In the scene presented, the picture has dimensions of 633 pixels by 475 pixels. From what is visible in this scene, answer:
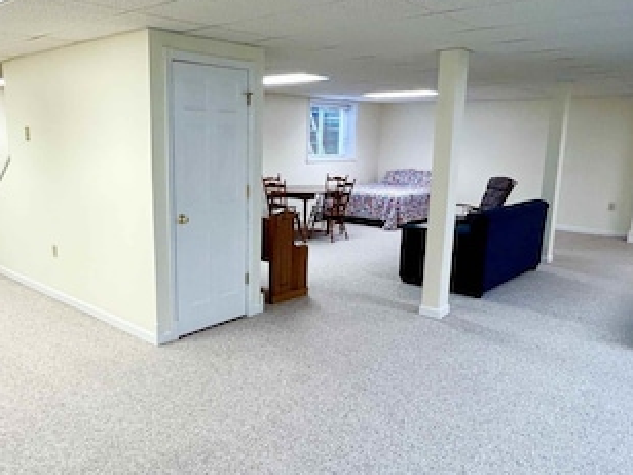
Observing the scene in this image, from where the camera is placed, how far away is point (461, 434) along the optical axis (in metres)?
2.85

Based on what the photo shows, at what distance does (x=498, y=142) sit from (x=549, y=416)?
7.42 metres

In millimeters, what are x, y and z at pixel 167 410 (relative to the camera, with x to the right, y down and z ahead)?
(-828, 945, 2839)

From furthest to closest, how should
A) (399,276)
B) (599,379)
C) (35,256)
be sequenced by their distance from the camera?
(399,276) → (35,256) → (599,379)

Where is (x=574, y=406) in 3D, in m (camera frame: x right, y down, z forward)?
(1.38, 0.94, 3.25)

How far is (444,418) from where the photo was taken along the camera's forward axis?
3.00m

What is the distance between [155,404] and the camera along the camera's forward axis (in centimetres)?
289

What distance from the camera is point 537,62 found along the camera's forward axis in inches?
206

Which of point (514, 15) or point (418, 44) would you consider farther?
point (418, 44)

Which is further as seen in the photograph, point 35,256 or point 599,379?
point 35,256

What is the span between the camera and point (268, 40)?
3.85 meters

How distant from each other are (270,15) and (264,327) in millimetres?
2240

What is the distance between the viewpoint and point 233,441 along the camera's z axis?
260cm

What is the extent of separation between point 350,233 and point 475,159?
2996 mm

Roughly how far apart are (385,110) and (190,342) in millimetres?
8429

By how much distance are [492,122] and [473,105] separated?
42 centimetres

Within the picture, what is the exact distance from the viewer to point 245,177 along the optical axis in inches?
166

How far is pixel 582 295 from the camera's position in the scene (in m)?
5.59

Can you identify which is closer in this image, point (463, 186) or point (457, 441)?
point (457, 441)

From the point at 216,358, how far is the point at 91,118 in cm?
204

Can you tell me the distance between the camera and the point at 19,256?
5035mm

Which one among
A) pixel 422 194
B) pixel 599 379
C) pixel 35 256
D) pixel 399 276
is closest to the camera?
pixel 599 379

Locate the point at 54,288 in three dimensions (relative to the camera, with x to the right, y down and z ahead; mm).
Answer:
(-2411, 474, 4613)
